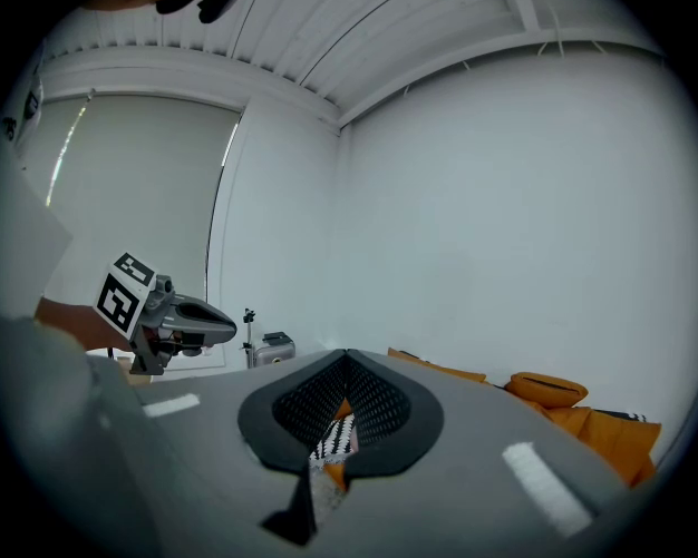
Prompt: For this image, determine the depth of the spot at 444,343.
A. 86 centimeters
B. 42 centimeters
Response: A

Prompt: Checking: how far is the spot at 329,284 from my camera right now?
A. 110 centimeters
B. 163 centimeters
Response: B

Prompt: How far away does the spot at 341,274 sit from the point where this was shot?
A. 263 centimeters
B. 151 centimeters
Response: B

Prompt: How far from the camera would you say the spot at 321,287 is?
A. 160 centimeters
B. 337 centimeters
Response: A

Prompt: Is the spot at 433,314 or is the spot at 273,274 the farther one from the camera?
A. the spot at 433,314
B. the spot at 273,274
Response: B

Prompt: Along the viewing direction, how far away is the spot at 302,370?
A. 17 centimeters
B. 8 centimeters
C. 11 centimeters
Response: B

